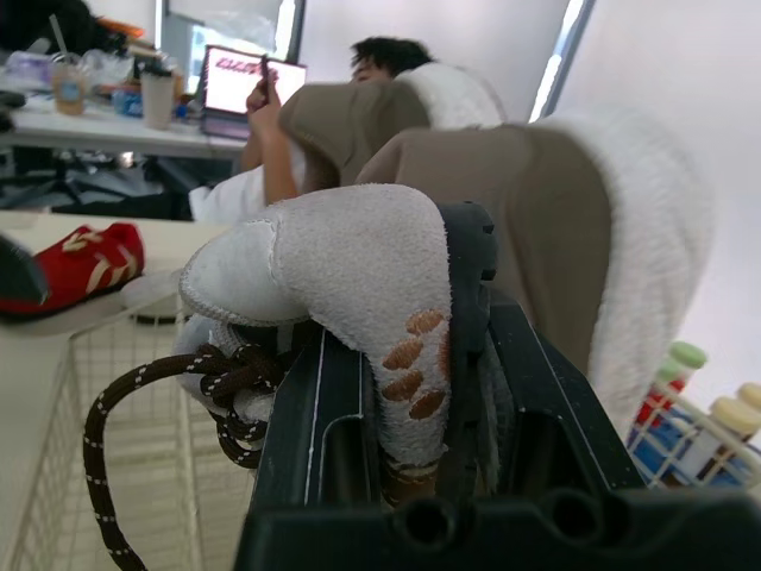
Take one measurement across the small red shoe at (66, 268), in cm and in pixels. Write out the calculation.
Physical span ≈ 6.9 cm
Edge pixels: (57, 243), (80, 303)
Apparent span = √((80 - 57)² + (303 - 243)²) = 64 px
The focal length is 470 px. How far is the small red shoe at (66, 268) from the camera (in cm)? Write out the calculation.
Depth = focal length × physical span / apparent span = 470 × 6.9 / 64 = 50.7 cm
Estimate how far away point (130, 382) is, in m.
0.102
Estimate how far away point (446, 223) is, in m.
0.078
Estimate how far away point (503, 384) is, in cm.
6.5
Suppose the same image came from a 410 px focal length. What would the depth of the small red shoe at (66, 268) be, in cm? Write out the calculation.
Depth = focal length × physical span / apparent span = 410 × 6.9 / 64 = 44.2 cm
